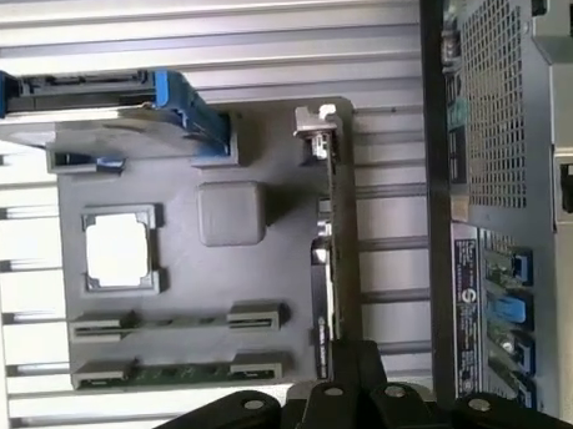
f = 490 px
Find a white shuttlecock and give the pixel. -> This photo doesn't show any white shuttlecock.
Estimate how far from the lens the spot at column 244, row 10 is. Answer in a sentence. -> The distance between the camera and the spot at column 244, row 10 comes out to 367 mm.
Point to any ram. -> column 175, row 373
